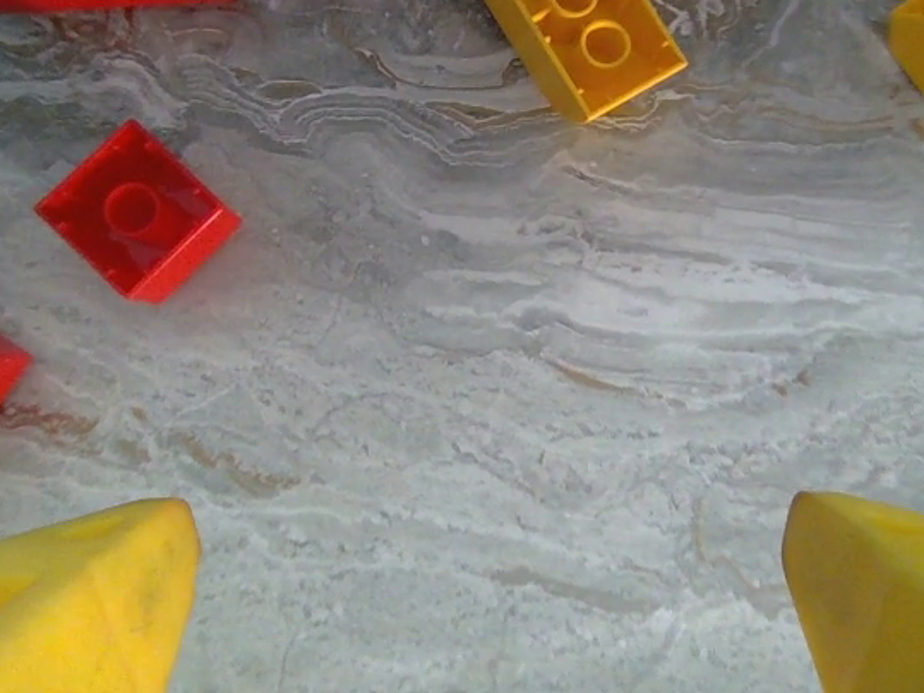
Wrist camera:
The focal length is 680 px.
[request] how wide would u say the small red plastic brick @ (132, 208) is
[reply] ~3.6cm
